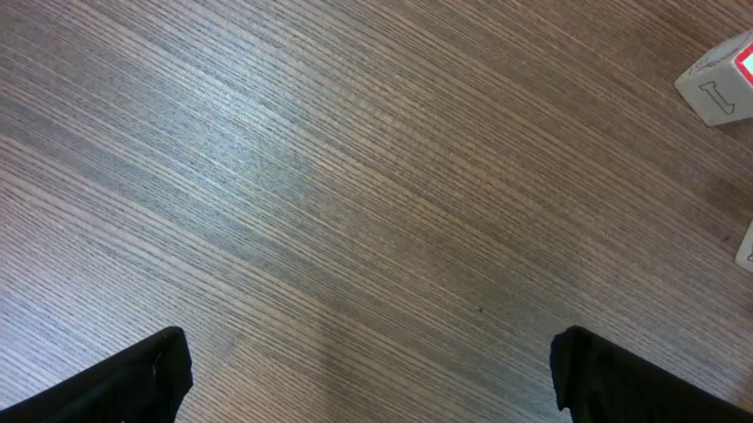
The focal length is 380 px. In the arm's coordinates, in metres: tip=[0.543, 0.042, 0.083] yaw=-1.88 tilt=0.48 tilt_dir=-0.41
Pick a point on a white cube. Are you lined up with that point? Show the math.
White cube: at (714, 86)
Going straight down, the gripper lands at: (366, 283)
Offset right in the image: about 0.162 m
Offset up in the image: about 0.096 m
Image right, in the arm's axes = (cos(yaw), sin(yaw)) = (cos(-1.88), sin(-1.88)) = (-0.304, -0.953)
Image up, in the arm's axes = (-sin(yaw), cos(yaw)) = (0.953, -0.304)
Move = offset right * image right + offset up * image up = 0.162 * (-0.304, -0.953) + 0.096 * (0.953, -0.304) = (0.042, -0.184) m
Goal = tip + move = (0.543, 0.042) + (0.042, -0.184) = (0.585, -0.142) m
Length of the move = sqrt(0.042^2 + (-0.184)^2) = 0.189 m
Lined up (within 0.02 m)? 0.189 >= 0.02, so no
